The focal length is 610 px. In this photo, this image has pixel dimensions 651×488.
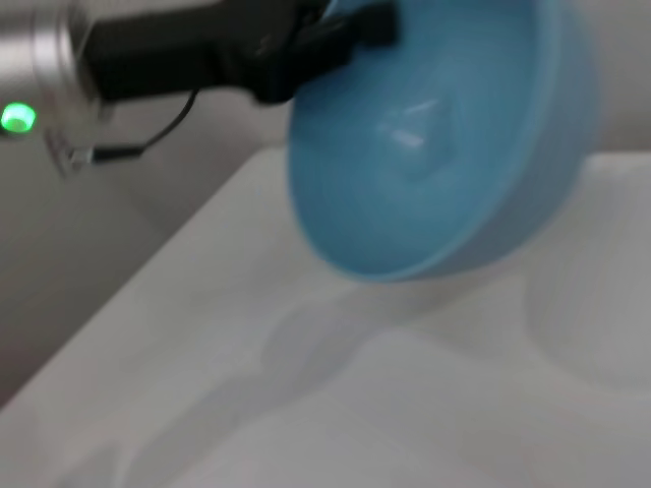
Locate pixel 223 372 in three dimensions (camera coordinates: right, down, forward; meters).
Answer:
(-0.093, 0.108, 0.525)

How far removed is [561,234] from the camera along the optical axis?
43.7cm

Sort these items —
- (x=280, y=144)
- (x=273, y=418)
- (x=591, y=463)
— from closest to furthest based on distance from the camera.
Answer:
(x=591, y=463), (x=273, y=418), (x=280, y=144)

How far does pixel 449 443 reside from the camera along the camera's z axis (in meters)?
0.370

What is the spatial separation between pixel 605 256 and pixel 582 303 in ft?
0.131

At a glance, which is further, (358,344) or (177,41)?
(358,344)

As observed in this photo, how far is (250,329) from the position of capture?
54.4 cm

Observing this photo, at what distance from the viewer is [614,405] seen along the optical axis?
332 millimetres

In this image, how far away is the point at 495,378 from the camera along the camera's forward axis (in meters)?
0.384

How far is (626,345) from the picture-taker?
0.352m

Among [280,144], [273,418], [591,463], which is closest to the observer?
[591,463]

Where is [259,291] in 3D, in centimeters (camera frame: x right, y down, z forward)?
(-6.8, 4.3, 57.7)

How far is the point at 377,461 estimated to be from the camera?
388 mm

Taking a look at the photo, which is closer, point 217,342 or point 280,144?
point 217,342

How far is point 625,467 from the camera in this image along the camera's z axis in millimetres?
309

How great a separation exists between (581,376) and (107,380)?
0.448 metres

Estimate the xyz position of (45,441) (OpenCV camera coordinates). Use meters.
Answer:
(-0.273, 0.187, 0.591)

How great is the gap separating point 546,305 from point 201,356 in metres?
0.306

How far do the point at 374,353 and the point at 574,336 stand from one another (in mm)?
139

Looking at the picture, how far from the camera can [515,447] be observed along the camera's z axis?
1.138 feet

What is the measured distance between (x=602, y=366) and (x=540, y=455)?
0.062m

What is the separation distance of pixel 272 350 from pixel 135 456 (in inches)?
5.53

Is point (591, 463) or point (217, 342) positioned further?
point (217, 342)
